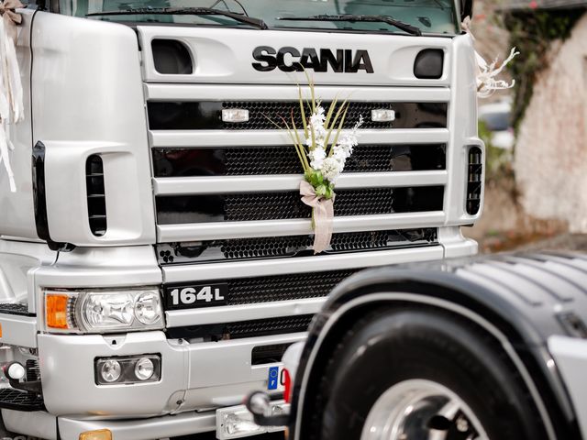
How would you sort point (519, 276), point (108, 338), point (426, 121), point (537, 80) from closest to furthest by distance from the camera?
point (519, 276) → point (108, 338) → point (426, 121) → point (537, 80)

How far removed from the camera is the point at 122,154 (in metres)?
4.27

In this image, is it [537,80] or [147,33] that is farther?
[537,80]

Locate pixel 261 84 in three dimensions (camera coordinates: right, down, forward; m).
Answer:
(-0.16, -0.68, 4.62)

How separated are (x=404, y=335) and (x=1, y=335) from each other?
2.60 meters

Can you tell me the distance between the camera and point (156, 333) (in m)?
4.36

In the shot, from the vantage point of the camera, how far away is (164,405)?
4395mm

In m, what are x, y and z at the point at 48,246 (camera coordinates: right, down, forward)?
(-1.20, 0.13, 4.47)

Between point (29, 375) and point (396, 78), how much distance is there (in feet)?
8.10

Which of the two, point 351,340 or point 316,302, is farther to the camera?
point 316,302

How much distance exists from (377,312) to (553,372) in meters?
0.69

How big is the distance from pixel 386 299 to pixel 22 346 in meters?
2.35

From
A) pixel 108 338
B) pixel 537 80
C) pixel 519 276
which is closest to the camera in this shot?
pixel 519 276

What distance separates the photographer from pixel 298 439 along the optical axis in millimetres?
3178

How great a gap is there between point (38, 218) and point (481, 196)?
2.60 m

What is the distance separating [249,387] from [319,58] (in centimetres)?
172

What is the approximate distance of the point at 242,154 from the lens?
462cm

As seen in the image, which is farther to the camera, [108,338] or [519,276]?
[108,338]

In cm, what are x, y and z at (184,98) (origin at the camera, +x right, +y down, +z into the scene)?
(-52, -59, 440)

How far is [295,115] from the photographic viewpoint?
187 inches

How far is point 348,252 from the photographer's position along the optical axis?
16.3ft

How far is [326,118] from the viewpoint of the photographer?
4766 mm

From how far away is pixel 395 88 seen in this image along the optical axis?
4.99m
